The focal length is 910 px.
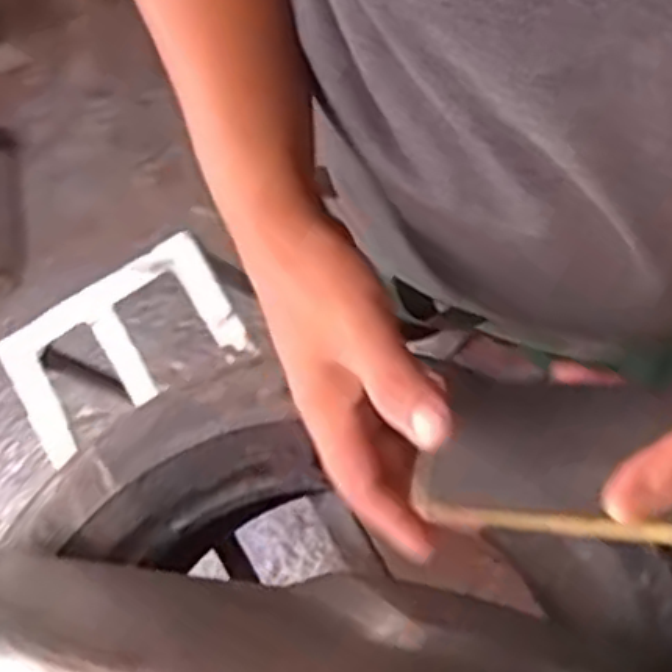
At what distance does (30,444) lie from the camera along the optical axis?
147.2 cm

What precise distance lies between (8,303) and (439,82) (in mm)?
1345

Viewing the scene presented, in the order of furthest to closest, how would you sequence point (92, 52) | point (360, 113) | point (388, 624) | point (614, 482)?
point (92, 52)
point (388, 624)
point (360, 113)
point (614, 482)

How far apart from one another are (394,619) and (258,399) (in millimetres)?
195

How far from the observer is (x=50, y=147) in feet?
5.24

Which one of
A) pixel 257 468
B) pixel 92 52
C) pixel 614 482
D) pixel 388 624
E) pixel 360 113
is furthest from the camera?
pixel 92 52

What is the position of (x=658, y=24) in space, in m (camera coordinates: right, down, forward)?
(0.099, -0.096, 0.262)

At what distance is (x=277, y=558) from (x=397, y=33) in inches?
46.97

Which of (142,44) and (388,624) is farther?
(142,44)

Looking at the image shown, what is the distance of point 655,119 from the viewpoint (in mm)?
299

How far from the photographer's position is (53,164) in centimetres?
159.5

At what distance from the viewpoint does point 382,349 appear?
372 millimetres

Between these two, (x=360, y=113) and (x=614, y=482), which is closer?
(x=614, y=482)

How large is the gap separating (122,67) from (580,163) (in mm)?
1494

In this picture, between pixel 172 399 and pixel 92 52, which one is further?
pixel 92 52

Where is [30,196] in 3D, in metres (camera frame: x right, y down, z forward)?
(-0.513, -0.241, 1.574)

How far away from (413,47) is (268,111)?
126 mm

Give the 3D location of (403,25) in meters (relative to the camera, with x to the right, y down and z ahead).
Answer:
(0.023, -0.106, 0.299)

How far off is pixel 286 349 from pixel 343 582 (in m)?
0.22

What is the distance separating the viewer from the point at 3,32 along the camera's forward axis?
1.59 meters

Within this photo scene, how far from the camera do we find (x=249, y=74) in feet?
1.39

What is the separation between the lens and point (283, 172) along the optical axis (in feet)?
1.34

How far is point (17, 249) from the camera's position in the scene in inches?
61.08
